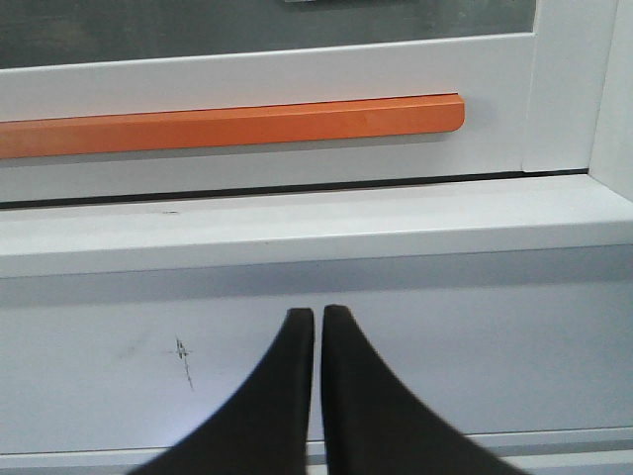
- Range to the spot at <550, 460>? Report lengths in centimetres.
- Close to 37.3 centimeters.
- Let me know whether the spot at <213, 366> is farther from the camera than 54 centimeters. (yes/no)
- no
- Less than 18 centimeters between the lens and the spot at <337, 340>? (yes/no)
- yes
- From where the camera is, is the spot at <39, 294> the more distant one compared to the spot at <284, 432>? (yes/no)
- yes
